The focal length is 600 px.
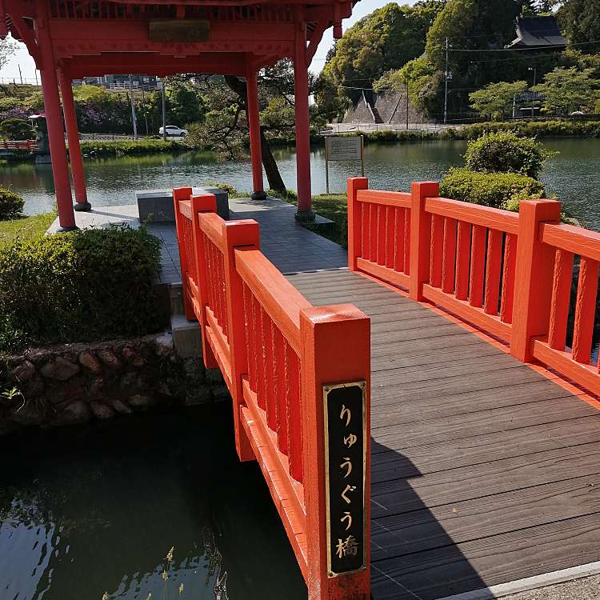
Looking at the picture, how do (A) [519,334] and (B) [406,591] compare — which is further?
(A) [519,334]

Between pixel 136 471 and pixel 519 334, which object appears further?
pixel 136 471

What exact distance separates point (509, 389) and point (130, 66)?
9.64m

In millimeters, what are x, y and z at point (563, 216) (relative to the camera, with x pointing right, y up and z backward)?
(3755, 1191, -8609)

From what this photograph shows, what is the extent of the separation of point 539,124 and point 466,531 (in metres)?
45.8

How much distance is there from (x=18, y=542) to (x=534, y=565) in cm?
351

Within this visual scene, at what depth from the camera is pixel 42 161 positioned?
38.2 m

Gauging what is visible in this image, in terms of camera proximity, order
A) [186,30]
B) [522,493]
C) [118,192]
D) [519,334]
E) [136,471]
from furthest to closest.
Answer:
1. [118,192]
2. [186,30]
3. [136,471]
4. [519,334]
5. [522,493]

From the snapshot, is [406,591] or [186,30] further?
[186,30]

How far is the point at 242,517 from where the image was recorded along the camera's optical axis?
4348 mm

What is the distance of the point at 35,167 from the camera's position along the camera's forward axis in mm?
36000

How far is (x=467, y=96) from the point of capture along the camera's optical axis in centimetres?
5575

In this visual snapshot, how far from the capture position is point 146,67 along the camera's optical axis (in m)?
10.9

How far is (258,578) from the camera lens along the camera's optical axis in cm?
371

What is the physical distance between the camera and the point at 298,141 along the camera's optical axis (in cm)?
946

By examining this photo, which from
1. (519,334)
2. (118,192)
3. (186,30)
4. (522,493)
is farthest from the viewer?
(118,192)

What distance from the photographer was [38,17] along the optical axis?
7.73 m

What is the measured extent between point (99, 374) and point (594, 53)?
198 ft

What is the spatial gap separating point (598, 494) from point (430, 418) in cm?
90

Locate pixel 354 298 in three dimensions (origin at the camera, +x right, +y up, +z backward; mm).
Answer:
(487, 18, -5453)

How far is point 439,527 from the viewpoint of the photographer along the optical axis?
2422 mm

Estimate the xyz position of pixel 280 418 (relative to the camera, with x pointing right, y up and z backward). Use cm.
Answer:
(-8, -48, -245)

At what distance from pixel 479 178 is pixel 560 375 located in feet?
20.1
